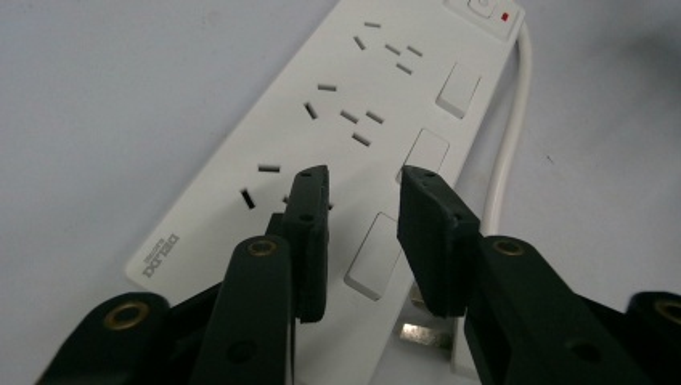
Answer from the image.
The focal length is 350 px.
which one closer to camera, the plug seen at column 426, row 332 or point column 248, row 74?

The plug seen at column 426, row 332.

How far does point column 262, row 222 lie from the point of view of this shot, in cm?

12.1 cm.

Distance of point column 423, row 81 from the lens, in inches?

6.2 in.

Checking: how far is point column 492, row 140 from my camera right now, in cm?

18.7 cm.

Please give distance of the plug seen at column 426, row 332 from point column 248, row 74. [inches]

5.5 in.

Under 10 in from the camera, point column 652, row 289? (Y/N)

Y.

